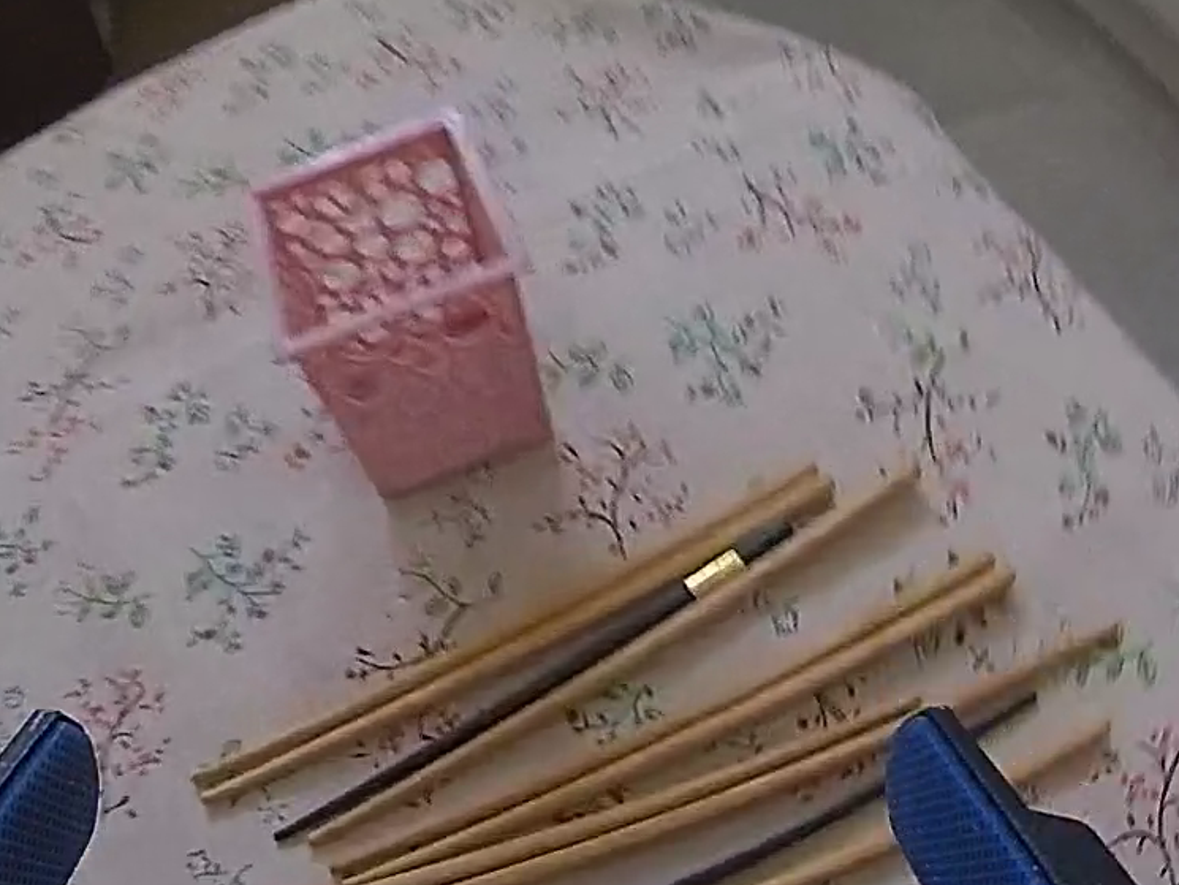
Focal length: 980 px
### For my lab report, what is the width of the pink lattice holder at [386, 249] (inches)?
Looks like 2.7 in.

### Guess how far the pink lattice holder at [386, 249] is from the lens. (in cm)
The pink lattice holder at [386, 249] sits about 33.5 cm away.

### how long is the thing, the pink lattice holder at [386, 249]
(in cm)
Probably 12.0 cm.

